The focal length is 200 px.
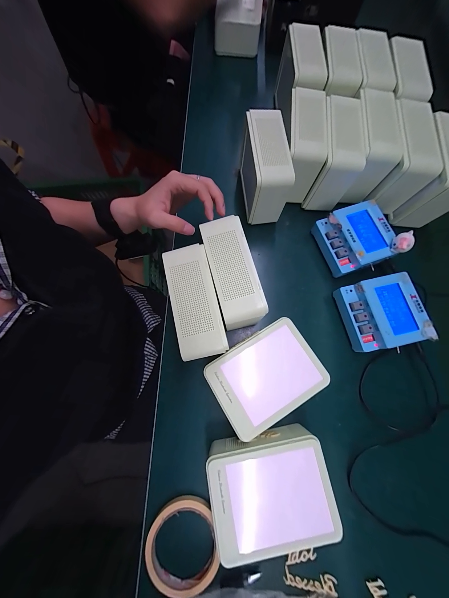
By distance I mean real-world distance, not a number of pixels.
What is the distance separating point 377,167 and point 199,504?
1.776 ft

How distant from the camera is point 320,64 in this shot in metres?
0.343

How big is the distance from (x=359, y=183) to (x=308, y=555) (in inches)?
21.13

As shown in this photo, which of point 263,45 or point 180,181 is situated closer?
point 180,181

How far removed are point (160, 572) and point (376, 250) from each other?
0.528 metres

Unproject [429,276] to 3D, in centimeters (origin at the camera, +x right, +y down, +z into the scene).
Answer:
(46.3, -5.0, 46.0)

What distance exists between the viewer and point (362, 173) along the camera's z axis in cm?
32.2

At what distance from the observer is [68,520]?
2.776 ft

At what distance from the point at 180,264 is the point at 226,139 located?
2.386 ft

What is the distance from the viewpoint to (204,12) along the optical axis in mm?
479

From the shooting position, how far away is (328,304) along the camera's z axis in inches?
13.71

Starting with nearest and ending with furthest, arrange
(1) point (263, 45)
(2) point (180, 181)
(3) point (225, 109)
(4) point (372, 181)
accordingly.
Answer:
(2) point (180, 181)
(4) point (372, 181)
(1) point (263, 45)
(3) point (225, 109)

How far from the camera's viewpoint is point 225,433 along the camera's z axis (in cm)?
30.1

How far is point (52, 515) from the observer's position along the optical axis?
0.841m

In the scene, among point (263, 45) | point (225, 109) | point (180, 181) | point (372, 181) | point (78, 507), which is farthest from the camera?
point (78, 507)

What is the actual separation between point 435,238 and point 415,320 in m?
0.254

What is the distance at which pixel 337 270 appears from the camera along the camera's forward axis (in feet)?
1.110

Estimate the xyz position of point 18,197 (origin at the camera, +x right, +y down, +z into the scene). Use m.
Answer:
(-0.202, -0.100, 0.200)

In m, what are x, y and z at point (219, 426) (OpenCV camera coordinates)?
(-0.007, 0.192, 0.305)

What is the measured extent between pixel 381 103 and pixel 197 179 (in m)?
0.324

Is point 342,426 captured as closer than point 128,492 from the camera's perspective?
Yes

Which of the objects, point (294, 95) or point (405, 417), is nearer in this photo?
point (405, 417)

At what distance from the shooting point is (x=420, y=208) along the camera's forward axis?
1.090ft
